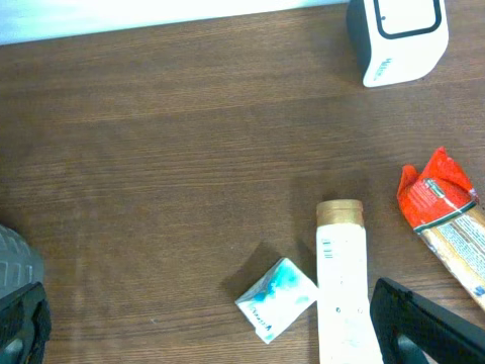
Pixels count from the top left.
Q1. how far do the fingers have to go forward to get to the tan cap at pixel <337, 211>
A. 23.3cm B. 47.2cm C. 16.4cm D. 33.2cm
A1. A. 23.3cm

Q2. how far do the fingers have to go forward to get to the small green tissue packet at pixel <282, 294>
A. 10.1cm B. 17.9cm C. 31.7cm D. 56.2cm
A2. B. 17.9cm

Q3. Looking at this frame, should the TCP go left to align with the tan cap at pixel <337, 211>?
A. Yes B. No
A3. B. No

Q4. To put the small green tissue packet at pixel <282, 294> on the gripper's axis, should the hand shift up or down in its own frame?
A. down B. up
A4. A. down

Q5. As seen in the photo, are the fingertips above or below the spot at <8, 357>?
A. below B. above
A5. B. above

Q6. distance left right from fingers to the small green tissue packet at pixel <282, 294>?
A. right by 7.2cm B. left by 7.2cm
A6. A. right by 7.2cm

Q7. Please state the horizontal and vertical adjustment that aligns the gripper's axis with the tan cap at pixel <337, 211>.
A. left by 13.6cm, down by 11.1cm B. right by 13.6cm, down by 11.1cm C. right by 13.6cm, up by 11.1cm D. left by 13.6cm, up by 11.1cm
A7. B. right by 13.6cm, down by 11.1cm

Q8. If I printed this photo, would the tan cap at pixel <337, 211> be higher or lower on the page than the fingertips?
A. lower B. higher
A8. B. higher

